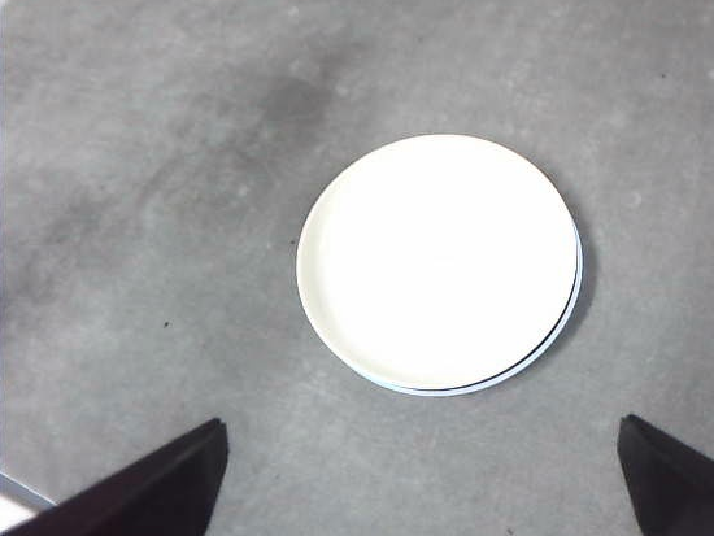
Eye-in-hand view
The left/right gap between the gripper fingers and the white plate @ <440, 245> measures 0.014 meters to the right.
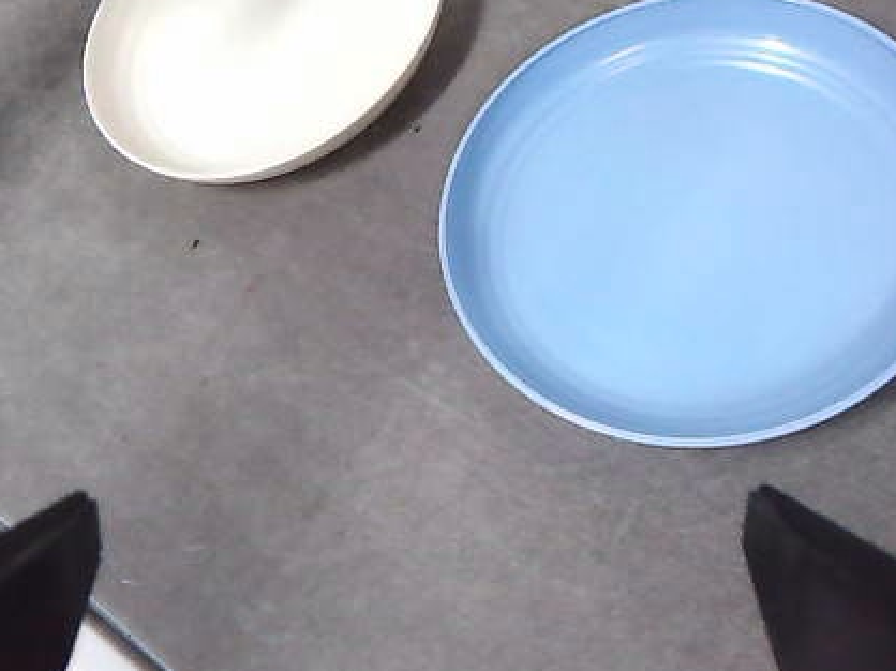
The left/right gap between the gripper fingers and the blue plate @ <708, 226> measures 0.115 meters to the right.
